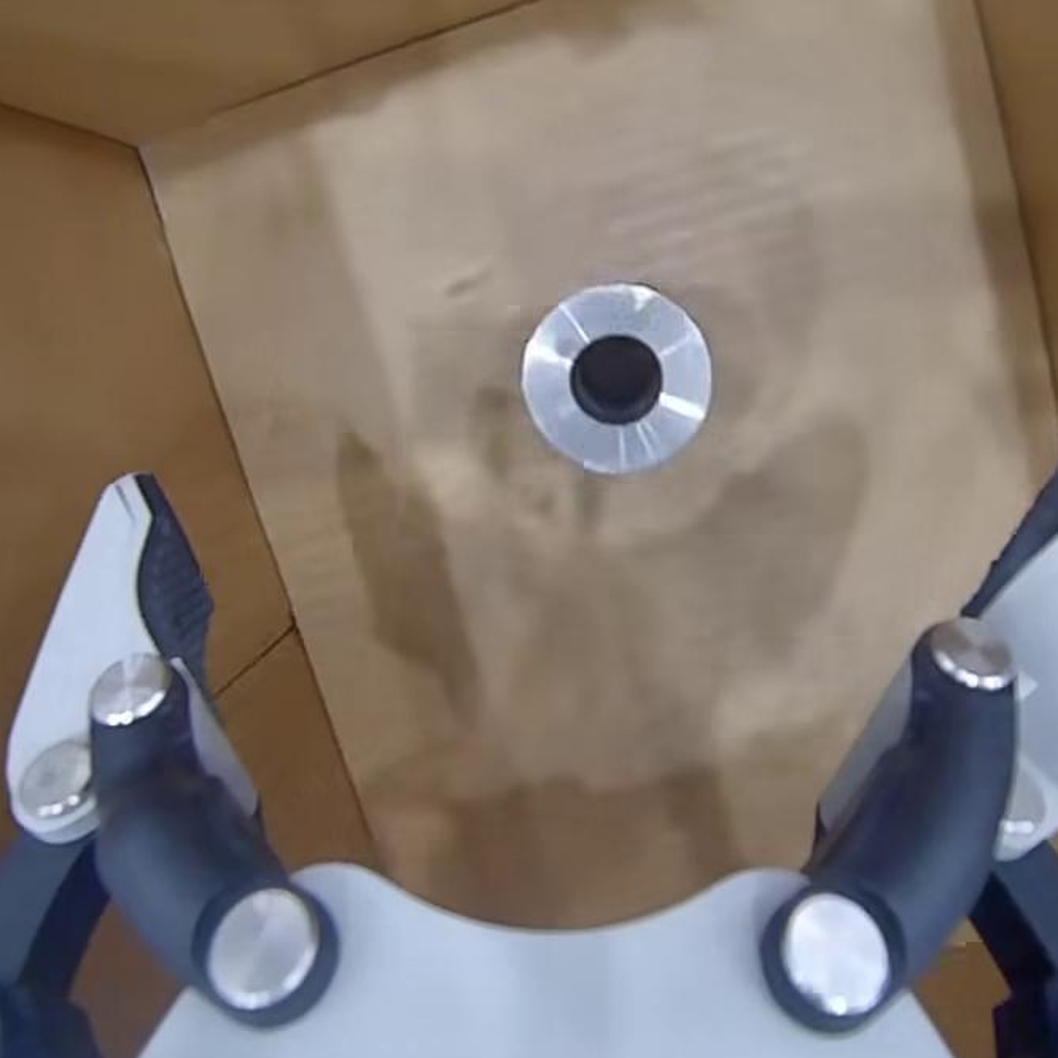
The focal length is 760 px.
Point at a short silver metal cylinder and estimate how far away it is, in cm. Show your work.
Location: (619, 373)
Opposite edges: (551, 445), (685, 311)
Size in pixels = sqrt((685 - 551)**2 + (445 - 311)**2) = 190 px
Actual size ~ 3.8 cm
Distance = focal length * actual size / size in pixels = 760 * 3.8 / 190 = 15.2 cm
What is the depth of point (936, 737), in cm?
7.4
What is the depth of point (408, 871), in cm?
23.0
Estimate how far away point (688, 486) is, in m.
0.203
